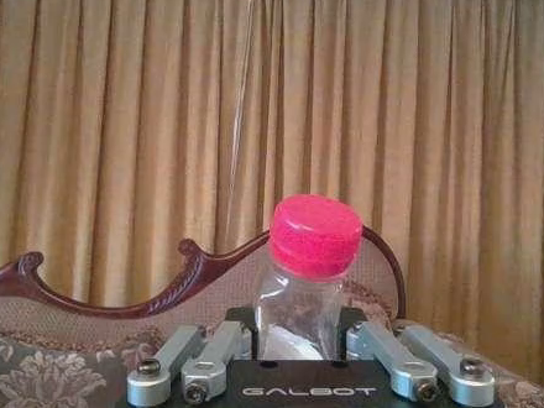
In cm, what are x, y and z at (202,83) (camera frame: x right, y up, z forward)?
(-33.5, 57.9, 232.2)

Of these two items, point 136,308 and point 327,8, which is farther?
point 327,8

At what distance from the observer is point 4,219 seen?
87.77 inches

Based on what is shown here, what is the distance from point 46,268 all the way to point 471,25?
93.91 inches

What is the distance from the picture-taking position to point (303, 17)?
239.6 centimetres

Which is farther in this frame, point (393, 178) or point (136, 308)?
point (393, 178)

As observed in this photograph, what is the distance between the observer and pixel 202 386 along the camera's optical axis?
13.3 centimetres

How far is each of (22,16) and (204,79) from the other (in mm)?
907

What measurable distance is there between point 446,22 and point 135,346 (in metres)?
2.11

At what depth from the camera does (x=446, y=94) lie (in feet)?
7.96

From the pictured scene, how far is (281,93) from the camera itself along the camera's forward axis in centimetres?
238.0

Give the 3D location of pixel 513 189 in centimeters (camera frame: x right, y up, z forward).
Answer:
(121.8, 7.2, 243.7)

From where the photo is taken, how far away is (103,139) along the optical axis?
2281mm

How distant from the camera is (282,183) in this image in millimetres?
2354

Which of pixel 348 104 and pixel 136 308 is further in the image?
pixel 348 104

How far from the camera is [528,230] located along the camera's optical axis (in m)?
2.41

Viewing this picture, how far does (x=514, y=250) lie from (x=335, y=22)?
145.2cm
